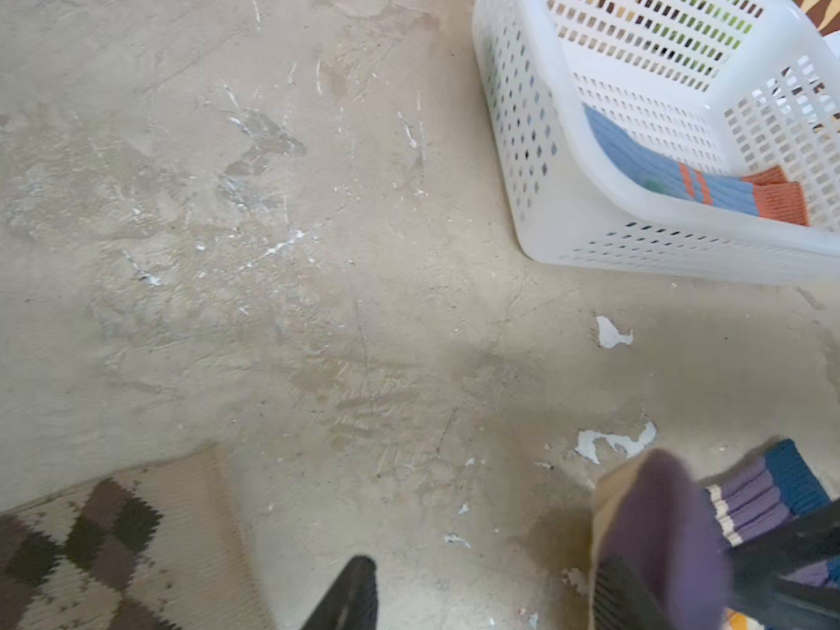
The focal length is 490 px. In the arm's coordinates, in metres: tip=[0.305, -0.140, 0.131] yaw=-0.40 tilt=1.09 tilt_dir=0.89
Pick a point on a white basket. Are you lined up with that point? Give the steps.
White basket: pixel (623, 20)
Going straight down, the gripper lands at: (343, 607)
Offset right in the image ≈ 0.153 m
Offset up in the image ≈ 0.394 m
Image right, in the arm's axes = (cos(yaw), sin(yaw)) = (cos(-0.40), sin(-0.40)) = (0.921, -0.389)
Image up, in the arm's axes = (-sin(yaw), cos(yaw)) = (0.389, 0.921)
Move = offset right * image right + offset up * image up = 0.153 * (0.921, -0.389) + 0.394 * (0.389, 0.921) = (0.294, 0.303) m
Target = tip + move = (0.305, -0.140) + (0.294, 0.303) = (0.599, 0.163) m
Distance to move = sqrt(0.294^2 + 0.303^2) = 0.422 m
Lined up (within 0.02 m)? 0.422 >= 0.02, so no
